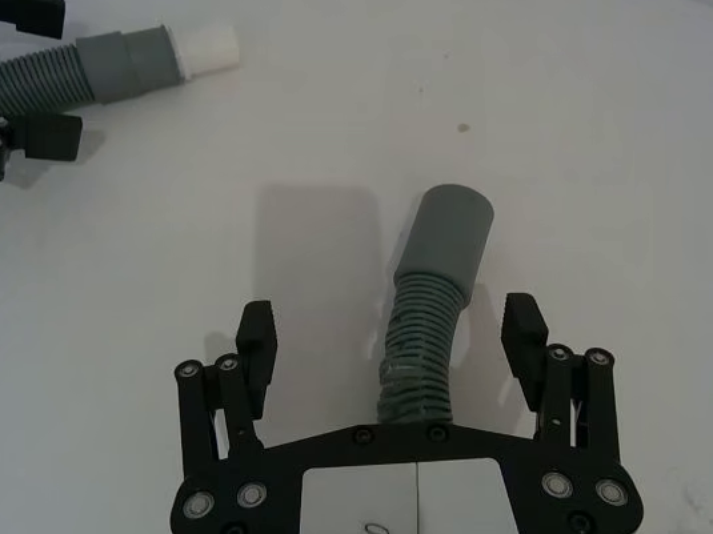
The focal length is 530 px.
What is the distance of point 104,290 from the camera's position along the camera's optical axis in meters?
0.181

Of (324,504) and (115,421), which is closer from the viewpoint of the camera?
(324,504)

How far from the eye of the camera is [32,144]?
18.2 cm

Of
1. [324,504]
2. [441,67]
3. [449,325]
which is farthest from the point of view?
[441,67]

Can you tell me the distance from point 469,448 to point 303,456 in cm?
3.6

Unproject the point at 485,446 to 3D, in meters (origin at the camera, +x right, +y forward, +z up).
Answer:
(0.028, 0.113, -0.039)

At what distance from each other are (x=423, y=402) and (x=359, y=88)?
0.136m

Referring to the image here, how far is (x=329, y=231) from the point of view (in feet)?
0.631

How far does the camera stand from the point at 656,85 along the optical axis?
0.741 feet

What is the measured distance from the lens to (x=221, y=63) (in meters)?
0.219

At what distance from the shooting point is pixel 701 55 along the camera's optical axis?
0.235 meters

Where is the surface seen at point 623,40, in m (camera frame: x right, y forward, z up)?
(0.124, 0.237, 0.105)

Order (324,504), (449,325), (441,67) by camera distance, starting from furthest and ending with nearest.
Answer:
(441,67)
(449,325)
(324,504)

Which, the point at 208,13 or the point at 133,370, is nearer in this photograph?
the point at 133,370

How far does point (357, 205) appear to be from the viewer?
0.197m

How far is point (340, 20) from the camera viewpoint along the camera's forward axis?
9.40 inches

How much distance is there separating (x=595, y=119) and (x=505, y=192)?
5.7cm

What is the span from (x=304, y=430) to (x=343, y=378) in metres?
0.020

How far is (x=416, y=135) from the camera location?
0.211 meters

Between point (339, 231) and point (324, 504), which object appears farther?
point (339, 231)

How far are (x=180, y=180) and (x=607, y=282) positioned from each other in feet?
0.533

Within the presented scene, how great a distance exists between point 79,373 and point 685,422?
0.195 m

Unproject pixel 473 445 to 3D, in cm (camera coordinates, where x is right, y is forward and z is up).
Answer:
(2.5, 11.3, -3.9)
